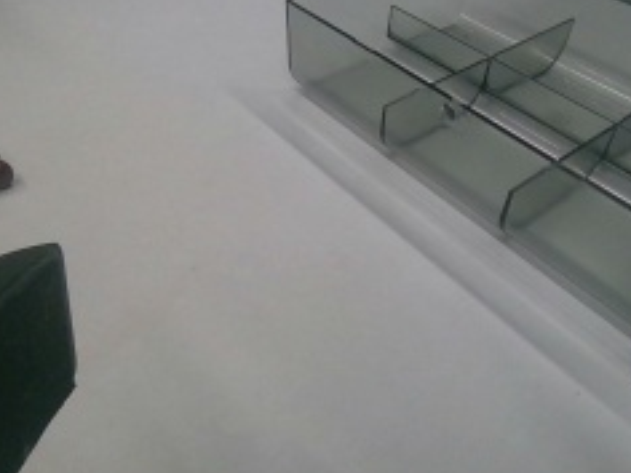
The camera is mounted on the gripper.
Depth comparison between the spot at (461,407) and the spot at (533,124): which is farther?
the spot at (533,124)
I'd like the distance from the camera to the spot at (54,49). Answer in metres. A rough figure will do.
0.29 m
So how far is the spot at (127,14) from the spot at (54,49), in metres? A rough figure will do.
0.05 m
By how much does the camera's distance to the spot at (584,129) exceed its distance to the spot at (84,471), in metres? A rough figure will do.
0.10 m
